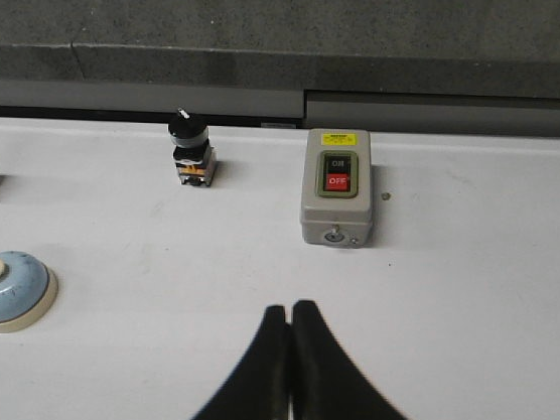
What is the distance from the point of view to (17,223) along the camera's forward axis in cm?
46.2

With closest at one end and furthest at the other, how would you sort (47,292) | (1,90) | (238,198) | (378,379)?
(378,379), (47,292), (238,198), (1,90)

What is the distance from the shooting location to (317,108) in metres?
0.516

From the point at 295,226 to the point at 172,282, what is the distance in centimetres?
11.7

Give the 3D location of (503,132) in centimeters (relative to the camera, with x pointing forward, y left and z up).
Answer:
(51.2, -23.1, 8.0)

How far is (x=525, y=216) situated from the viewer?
1.458ft

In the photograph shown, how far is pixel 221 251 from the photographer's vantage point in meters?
0.432

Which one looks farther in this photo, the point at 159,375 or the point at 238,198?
the point at 238,198

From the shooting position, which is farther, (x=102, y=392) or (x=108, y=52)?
(x=108, y=52)

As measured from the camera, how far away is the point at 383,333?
37.6 centimetres

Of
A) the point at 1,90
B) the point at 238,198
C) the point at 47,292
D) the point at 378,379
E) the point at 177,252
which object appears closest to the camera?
the point at 378,379

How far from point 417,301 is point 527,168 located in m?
0.196

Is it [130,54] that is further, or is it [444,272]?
[130,54]

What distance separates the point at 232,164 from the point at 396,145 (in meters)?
0.170

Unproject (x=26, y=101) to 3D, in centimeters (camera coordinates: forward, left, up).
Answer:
(54.7, 27.5, 11.8)

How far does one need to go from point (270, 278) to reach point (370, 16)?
282mm

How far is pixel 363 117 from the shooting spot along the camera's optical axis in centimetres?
51.8

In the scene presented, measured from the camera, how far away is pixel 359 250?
42.7 cm

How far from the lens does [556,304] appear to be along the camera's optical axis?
38.6 cm

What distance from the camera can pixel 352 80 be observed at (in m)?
0.470

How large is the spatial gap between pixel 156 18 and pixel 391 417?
50.8cm

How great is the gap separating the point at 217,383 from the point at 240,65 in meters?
0.285

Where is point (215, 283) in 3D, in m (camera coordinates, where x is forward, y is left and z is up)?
(0.411, 0.054, -0.061)
